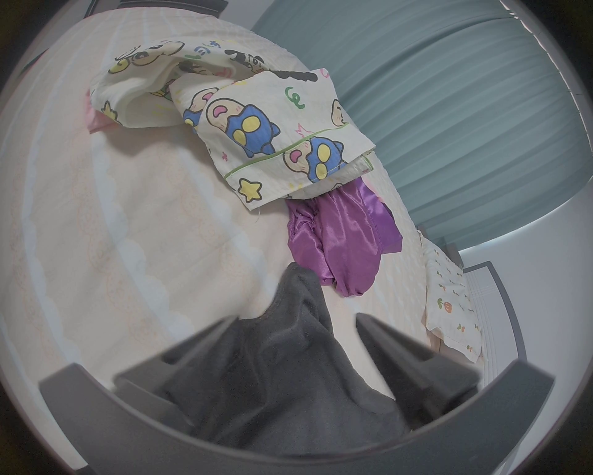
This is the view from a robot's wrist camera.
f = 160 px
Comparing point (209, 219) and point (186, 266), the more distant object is point (209, 219).
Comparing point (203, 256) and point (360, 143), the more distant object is point (360, 143).
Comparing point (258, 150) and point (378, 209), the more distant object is point (378, 209).
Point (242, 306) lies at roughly 11.2 centimetres from the camera.
